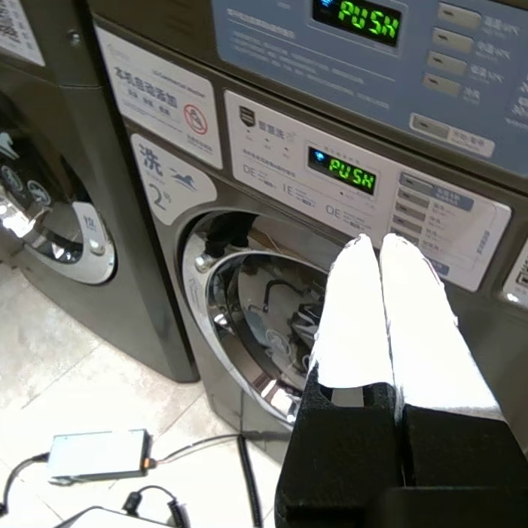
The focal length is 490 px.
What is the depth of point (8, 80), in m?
0.71
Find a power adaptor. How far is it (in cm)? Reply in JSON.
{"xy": [97, 454], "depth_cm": 112.7}
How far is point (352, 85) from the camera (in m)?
0.37
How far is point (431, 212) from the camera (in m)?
0.41
